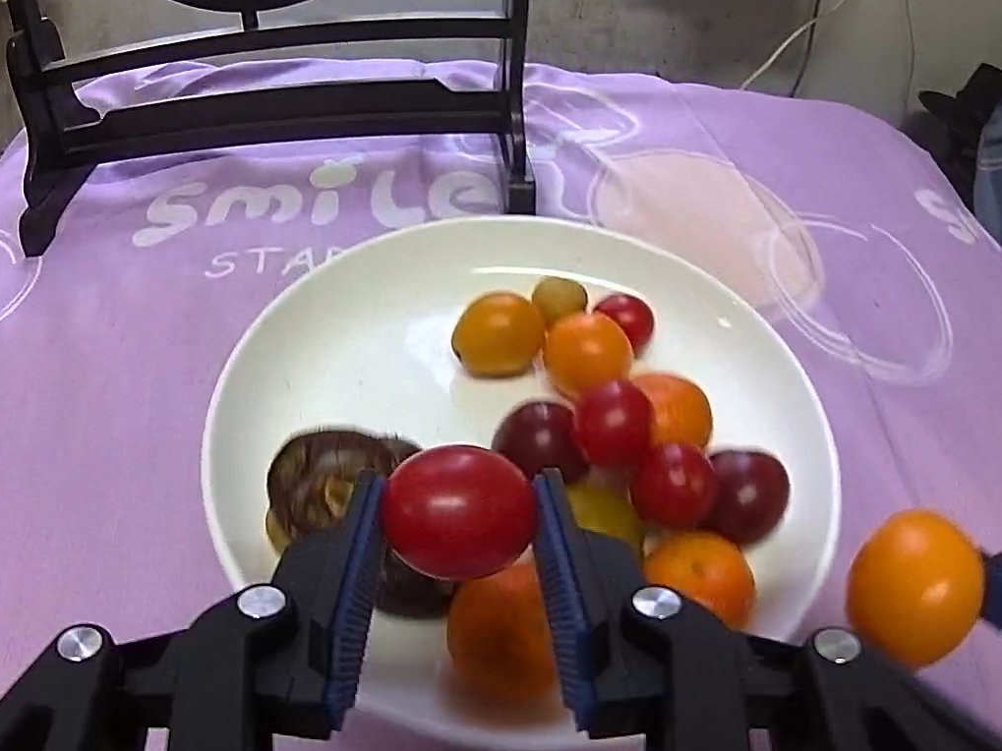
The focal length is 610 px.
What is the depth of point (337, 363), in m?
0.275
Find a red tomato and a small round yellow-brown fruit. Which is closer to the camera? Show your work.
Red tomato: at (456, 511), depth ≈ 10.5 cm
Small round yellow-brown fruit: at (560, 299), depth ≈ 27.9 cm
Comparison: 10.5 < 27.9
Answer: red tomato
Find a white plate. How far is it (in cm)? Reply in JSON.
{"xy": [353, 343], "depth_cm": 28.1}
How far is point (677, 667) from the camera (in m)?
0.064
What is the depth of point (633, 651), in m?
0.073
